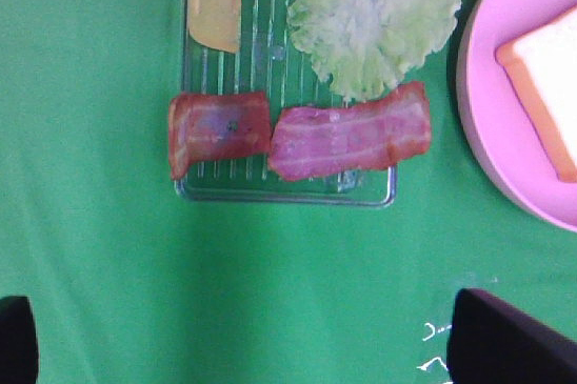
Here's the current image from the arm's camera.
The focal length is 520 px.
Operator: what's the forward distance to the bacon at <318, 142> from the fingertips along the gripper's axis
No need to be exact. Reply in plain English.
Robot: Measured along the approach axis, the fingertips are short of the bacon at <318, 142> by 24 centimetres.
Operator: what's the forward distance to the slice at <540, 62> from the fingertips along the gripper's axis
No need to be exact. Reply in plain English.
Robot: Measured along the approach axis, the fingertips are short of the slice at <540, 62> by 26 centimetres.
Operator: Tell me the up/down offset of the slice at <540, 62> relative to the end effector's line of sight in the wrist image. No need to be exact. Reply in plain English.
Robot: The up/down offset of the slice at <540, 62> from the tool axis, in the tool frame, is 3 centimetres up.
Operator: How much left-right adjustment before the fingers are lined up with the bacon at <318, 142>? No need to be exact. Reply in plain English.
Robot: The TCP must translate sideways to align with the bacon at <318, 142>, by 6 centimetres to the right.
Operator: L/R offset to the slice at <540, 62> from the tips? No need to be exact. Reply in plain English.
Robot: Measured sideways from the fingers, the position of the slice at <540, 62> is 21 centimetres to the right.
